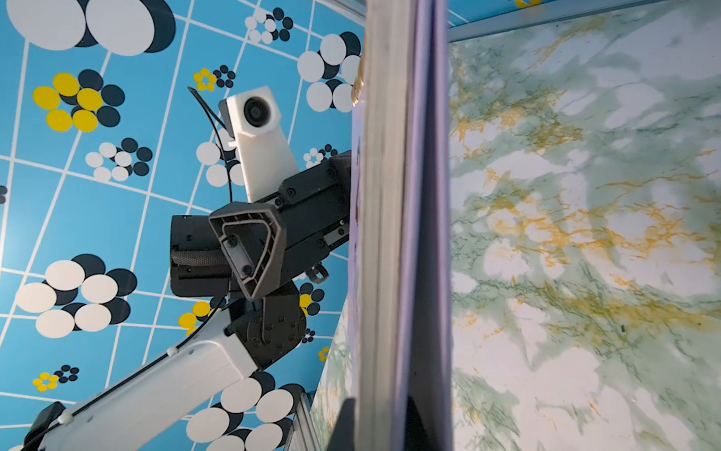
**What distance is there between point (x=202, y=149) and point (x=502, y=133) in millimeters?**
454 mm.

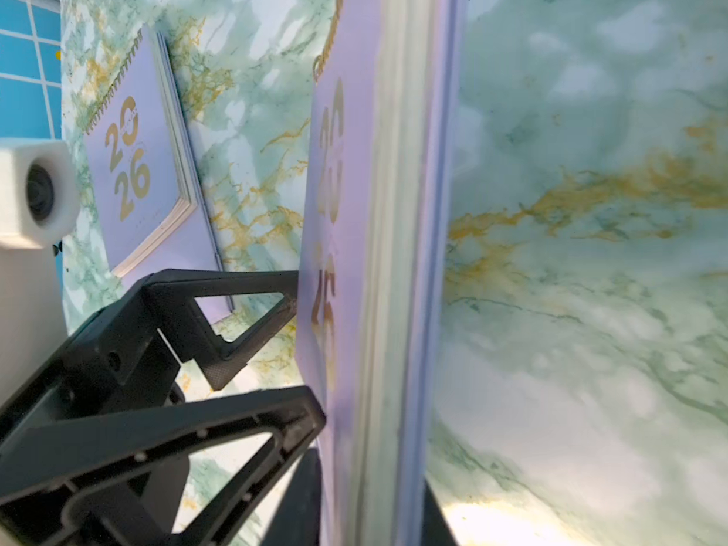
**What distance is there between point (x=653, y=115) and point (x=548, y=393) in millimeters?**
91 mm.

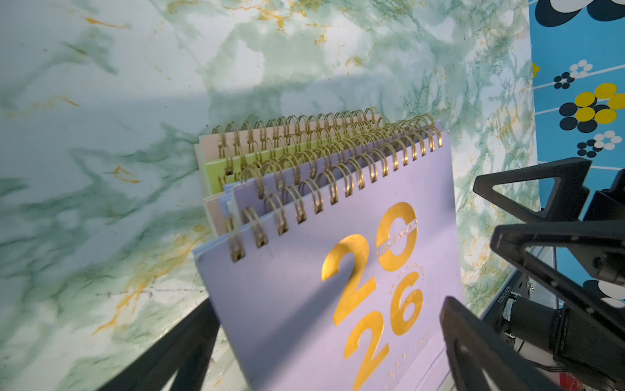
**What distance is there between point (x=499, y=228) and point (x=428, y=268) in millimeters?**
49 mm.

